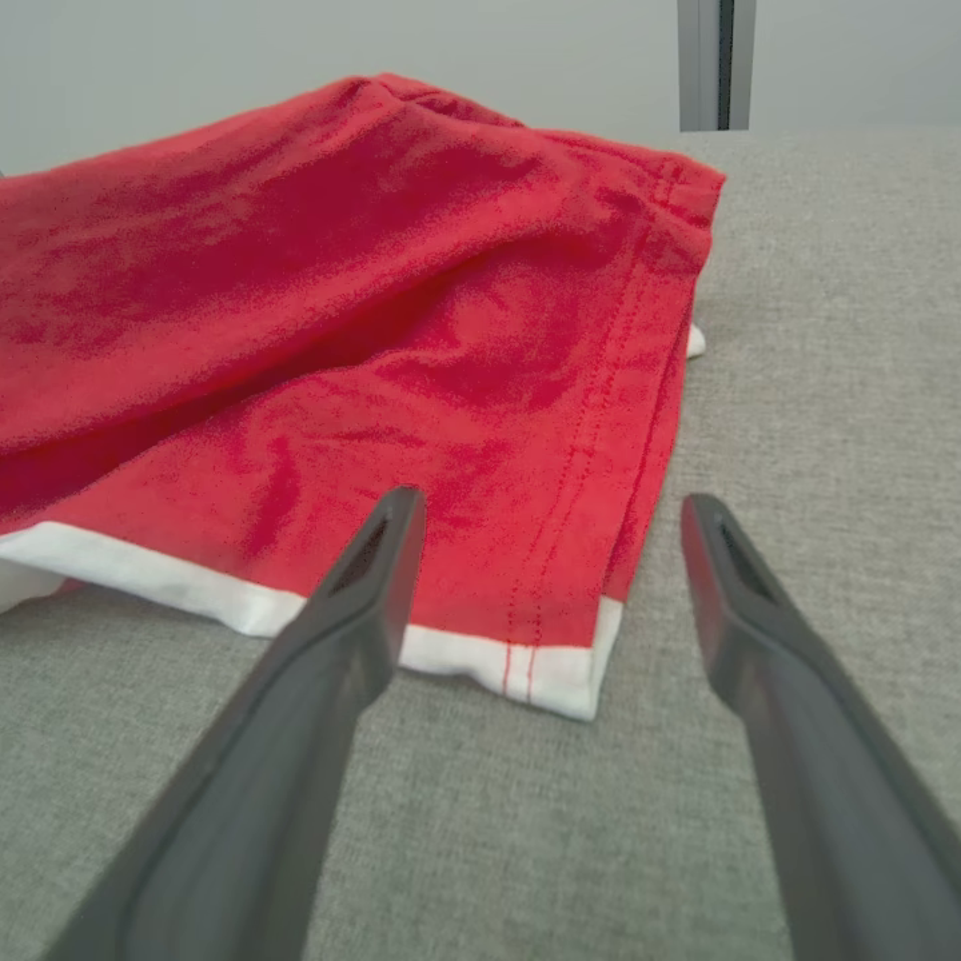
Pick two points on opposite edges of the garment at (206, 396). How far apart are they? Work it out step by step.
True size ~ 10.8 cm
Edge pixels: (185, 609), (235, 116)
Apparent size = sqrt((235 - 185)**2 + (609 - 116)**2) = 496 px
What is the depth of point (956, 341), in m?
0.18
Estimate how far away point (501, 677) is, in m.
0.12
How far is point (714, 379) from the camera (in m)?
0.18
